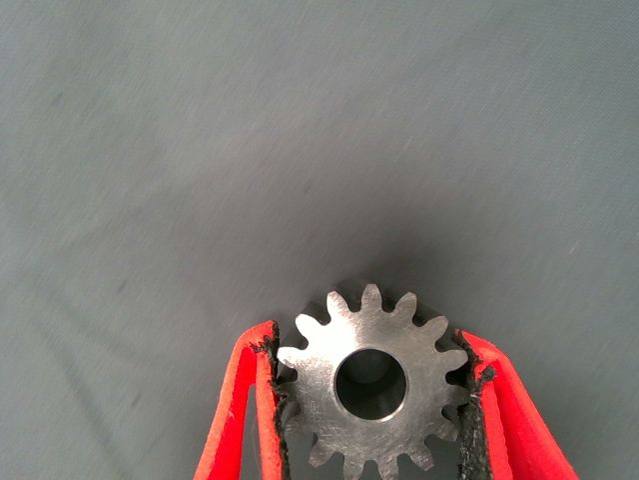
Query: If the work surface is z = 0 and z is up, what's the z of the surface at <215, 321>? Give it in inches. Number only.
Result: 0.0
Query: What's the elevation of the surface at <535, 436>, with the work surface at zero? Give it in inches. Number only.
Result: 1.6
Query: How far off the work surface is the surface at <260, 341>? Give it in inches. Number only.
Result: 0.8
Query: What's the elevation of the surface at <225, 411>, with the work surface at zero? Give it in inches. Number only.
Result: 1.5
